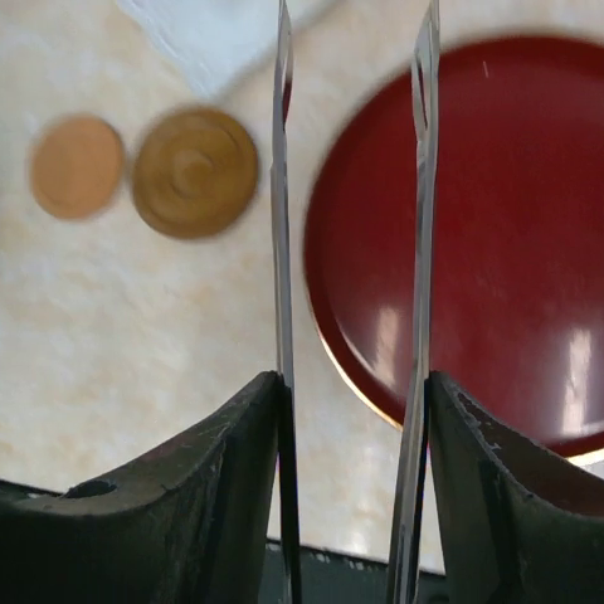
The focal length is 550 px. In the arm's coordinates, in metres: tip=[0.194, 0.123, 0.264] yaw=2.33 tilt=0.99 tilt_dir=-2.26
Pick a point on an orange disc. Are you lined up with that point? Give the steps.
Orange disc: at (77, 156)
Going straight down, the gripper lands at: (425, 372)
Gap right in the picture ≈ -0.290 m
Gap up in the picture ≈ 0.178 m
Picture right, in the arm's axes = (cos(yaw), sin(yaw)) = (cos(2.33), sin(2.33)) = (-0.688, 0.725)
Picture up, in the arm's axes = (-sin(yaw), cos(yaw)) = (-0.725, -0.688)
Move = gap right × picture right + gap up × picture up = -0.290 × (-0.688, 0.725) + 0.178 × (-0.725, -0.688) = (0.070, -0.333) m
New position = tip + move = (0.194, 0.123) + (0.070, -0.333) = (0.264, -0.210) m
Length of the move = √(0.070² + (-0.333)²) = 0.340 m
Lined up (within 0.02 m)? 0.340 ≥ 0.02, so no
